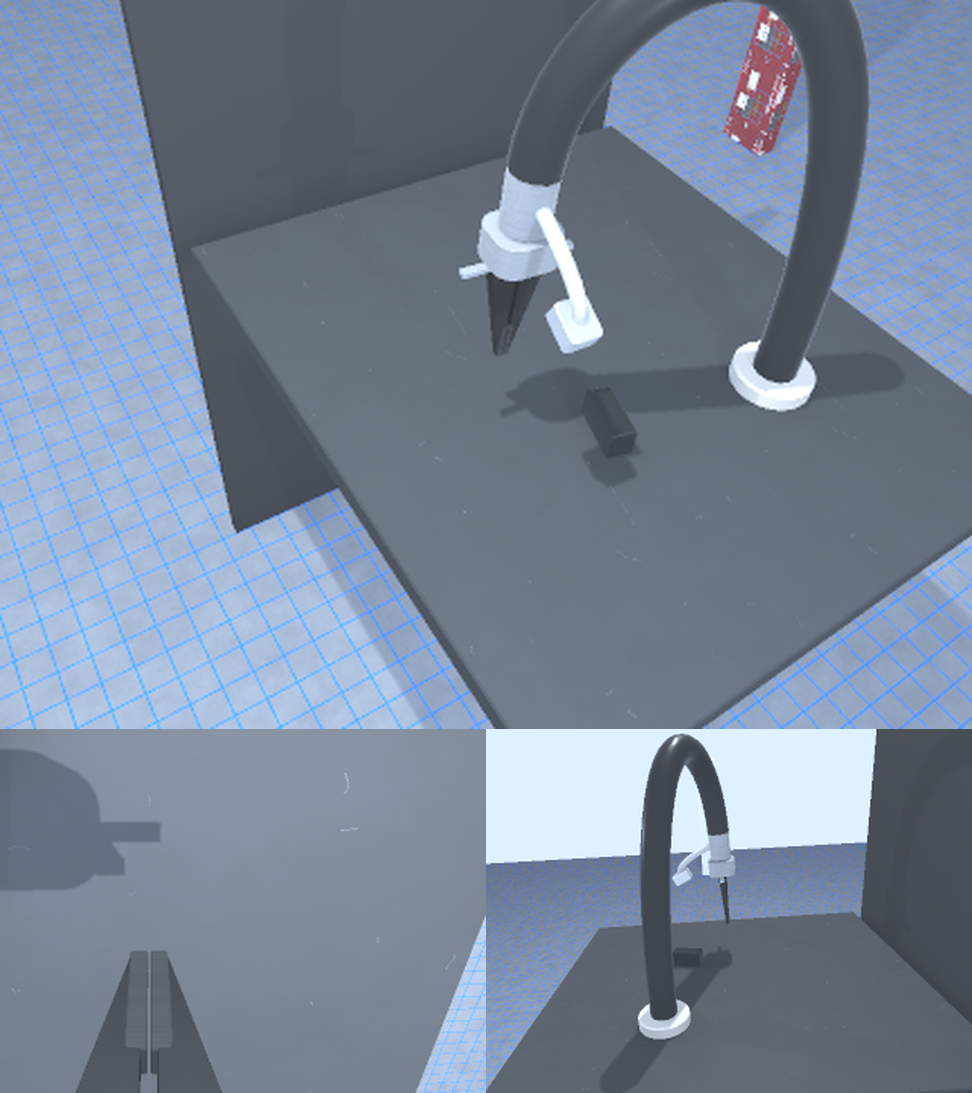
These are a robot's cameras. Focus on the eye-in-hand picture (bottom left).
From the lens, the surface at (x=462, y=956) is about 26.9 cm away.
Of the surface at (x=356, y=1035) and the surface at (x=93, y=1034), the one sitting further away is the surface at (x=356, y=1035).
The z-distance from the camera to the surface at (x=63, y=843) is 16.8 cm.
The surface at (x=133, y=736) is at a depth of 15.1 cm.
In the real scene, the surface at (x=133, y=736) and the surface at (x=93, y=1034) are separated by 18.7 cm, point to point.
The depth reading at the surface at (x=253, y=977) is 24.4 cm.
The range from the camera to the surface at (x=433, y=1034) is 30.5 cm.
